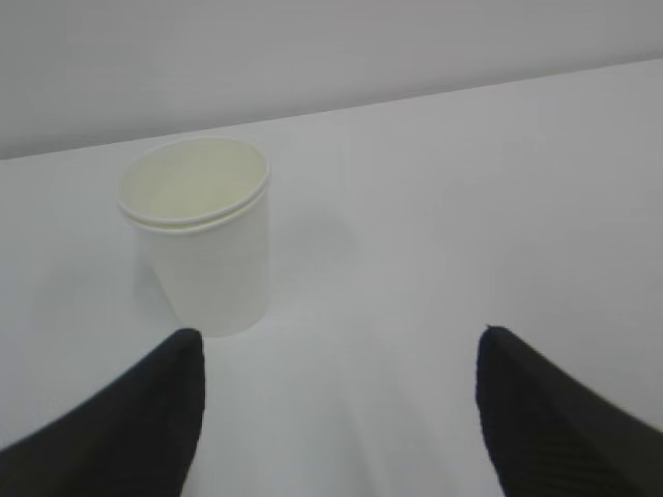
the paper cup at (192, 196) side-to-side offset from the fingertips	Left 8 cm.
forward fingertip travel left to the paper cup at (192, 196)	16 cm.
